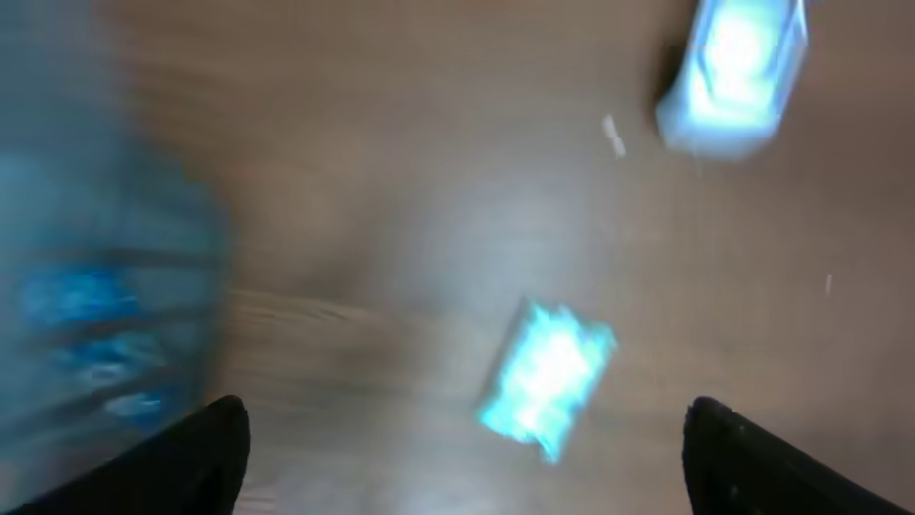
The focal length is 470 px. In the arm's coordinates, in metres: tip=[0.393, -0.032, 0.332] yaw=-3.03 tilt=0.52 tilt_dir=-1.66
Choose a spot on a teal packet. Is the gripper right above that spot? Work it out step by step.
Teal packet: pixel (561, 345)
Spot straight below the gripper: (417, 315)
Error right in the image: about 0.129 m
Error up in the image: about -0.024 m
Image right, in the arm's axes = (cos(yaw), sin(yaw)) = (cos(-3.03), sin(-3.03)) = (-0.994, -0.111)
Image up, in the arm's axes = (-sin(yaw), cos(yaw)) = (0.111, -0.994)
Move = error right * image right + error up * image up = 0.129 * (-0.994, -0.111) + (-0.024) * (0.111, -0.994) = (-0.131, 0.010) m
Goal = tip + move = (0.393, -0.032) + (-0.131, 0.010) = (0.262, -0.022) m
Length of the move = sqrt((-0.131)^2 + 0.010^2) = 0.131 m
Lined up (within 0.02 m)? 0.131 >= 0.02, so no
